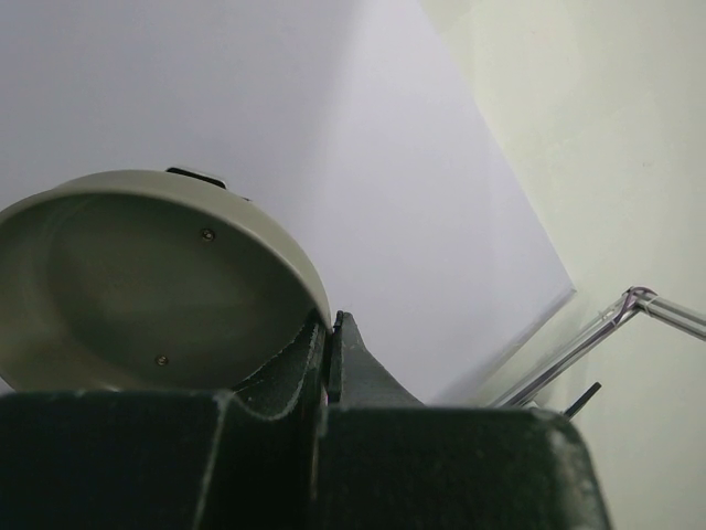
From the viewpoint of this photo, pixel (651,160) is 87.8 cm away.
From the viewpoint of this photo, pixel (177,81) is 60.8 cm away.
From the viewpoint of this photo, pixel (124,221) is 13.4 cm away.
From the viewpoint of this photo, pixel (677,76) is 83.6 cm away.
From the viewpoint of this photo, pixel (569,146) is 82.3 cm away.
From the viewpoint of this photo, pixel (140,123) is 61.2 cm away.
